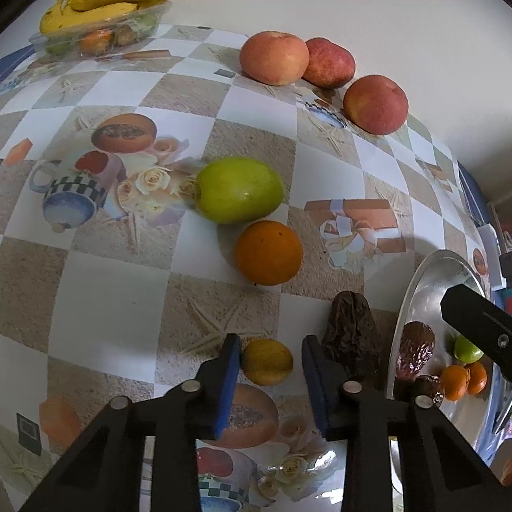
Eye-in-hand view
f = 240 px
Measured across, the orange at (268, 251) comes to 3.5 cm.
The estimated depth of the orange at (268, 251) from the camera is 11.9 cm.
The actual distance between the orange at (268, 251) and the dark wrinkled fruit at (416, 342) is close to 12.5 cm.
